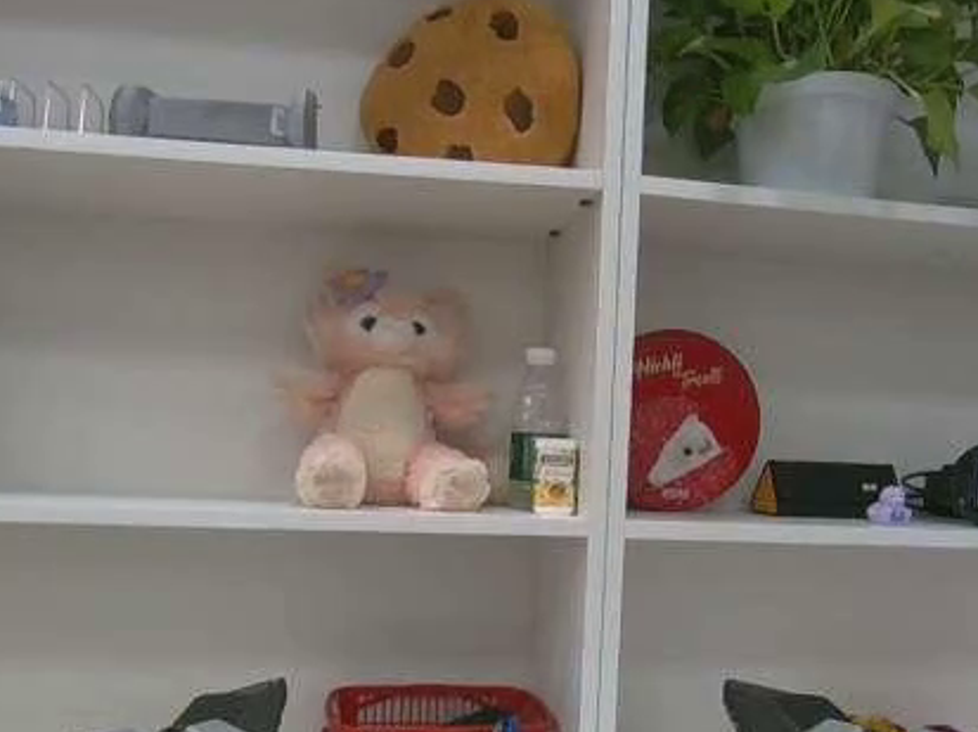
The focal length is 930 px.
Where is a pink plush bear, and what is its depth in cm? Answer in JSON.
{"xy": [387, 347], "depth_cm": 102.7}
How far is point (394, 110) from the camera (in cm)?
103.0
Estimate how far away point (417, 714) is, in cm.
115.0
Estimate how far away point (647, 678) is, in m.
1.207
